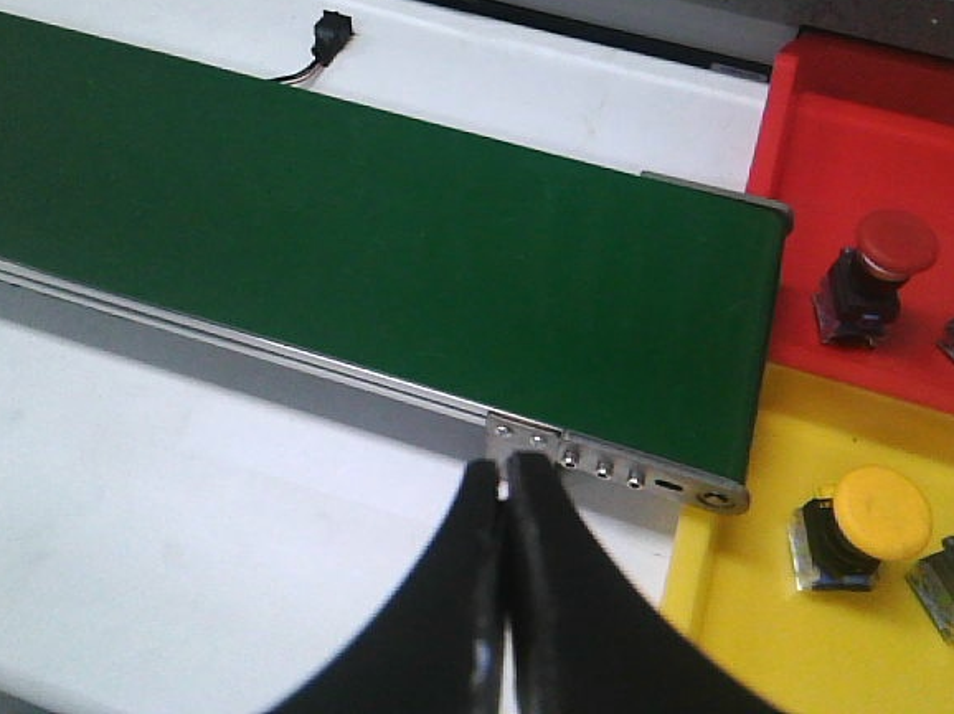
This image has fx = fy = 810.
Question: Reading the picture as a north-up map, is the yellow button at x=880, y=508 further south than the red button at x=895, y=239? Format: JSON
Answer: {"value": "yes"}

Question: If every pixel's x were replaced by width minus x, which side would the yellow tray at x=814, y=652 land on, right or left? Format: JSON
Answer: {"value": "left"}

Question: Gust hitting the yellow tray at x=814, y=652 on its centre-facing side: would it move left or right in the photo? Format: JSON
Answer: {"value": "right"}

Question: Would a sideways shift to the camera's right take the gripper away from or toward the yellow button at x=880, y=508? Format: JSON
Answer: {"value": "toward"}

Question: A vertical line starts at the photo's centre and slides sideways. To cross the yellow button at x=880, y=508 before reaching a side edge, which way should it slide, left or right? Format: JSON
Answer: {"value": "right"}

